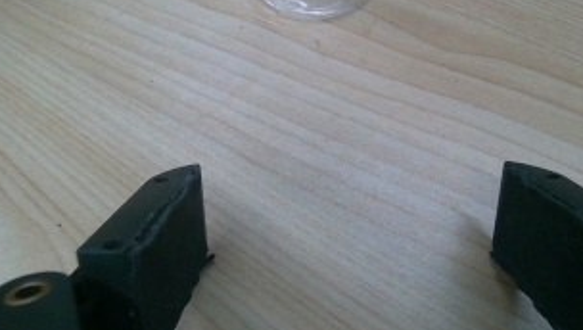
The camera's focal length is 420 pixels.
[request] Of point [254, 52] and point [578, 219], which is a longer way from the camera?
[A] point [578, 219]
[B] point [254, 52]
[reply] B
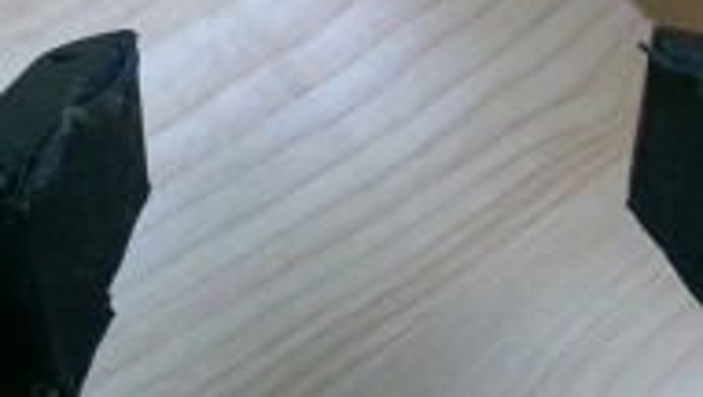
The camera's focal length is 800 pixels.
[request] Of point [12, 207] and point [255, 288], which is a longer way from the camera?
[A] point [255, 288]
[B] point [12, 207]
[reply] A
